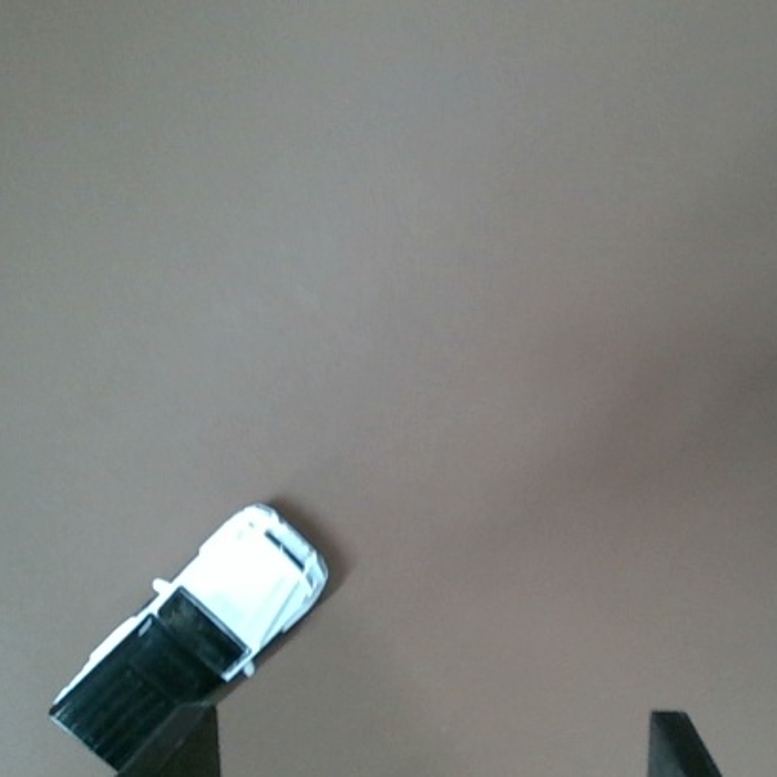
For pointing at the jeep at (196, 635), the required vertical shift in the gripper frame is down.
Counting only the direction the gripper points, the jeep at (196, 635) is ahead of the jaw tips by 13.6 cm.
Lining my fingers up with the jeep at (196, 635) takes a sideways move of 10.8 cm left.
